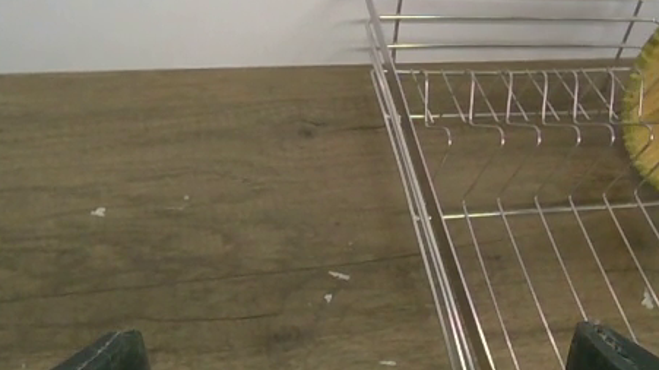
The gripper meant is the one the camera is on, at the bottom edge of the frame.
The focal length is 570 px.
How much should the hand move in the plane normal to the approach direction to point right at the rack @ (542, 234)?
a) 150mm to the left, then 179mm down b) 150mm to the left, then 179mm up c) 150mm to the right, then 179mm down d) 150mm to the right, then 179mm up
c) 150mm to the right, then 179mm down
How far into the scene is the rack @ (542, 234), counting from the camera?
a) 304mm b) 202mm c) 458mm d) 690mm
c) 458mm
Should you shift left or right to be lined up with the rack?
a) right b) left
a) right
